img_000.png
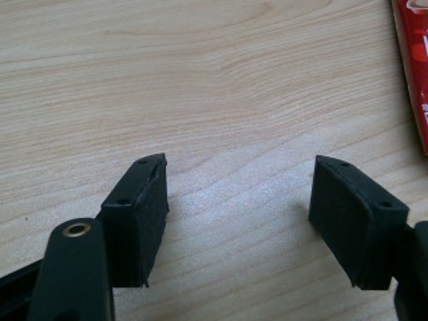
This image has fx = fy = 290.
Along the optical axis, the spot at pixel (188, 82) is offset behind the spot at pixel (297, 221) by 1.4 in.
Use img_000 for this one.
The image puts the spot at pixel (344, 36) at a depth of 6.4 in.
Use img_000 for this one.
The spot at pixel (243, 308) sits 3.6 in from the camera.
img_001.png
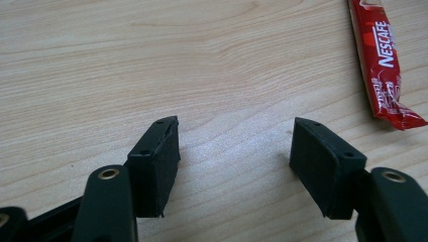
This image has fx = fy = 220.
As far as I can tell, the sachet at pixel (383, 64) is 4.7 in from the camera.
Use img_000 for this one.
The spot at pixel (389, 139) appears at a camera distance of 5.0 in.
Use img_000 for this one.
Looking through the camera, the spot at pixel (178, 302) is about 3.7 in away.
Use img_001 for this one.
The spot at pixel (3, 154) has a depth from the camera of 4.3 in.
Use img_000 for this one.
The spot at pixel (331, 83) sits 5.6 in from the camera.
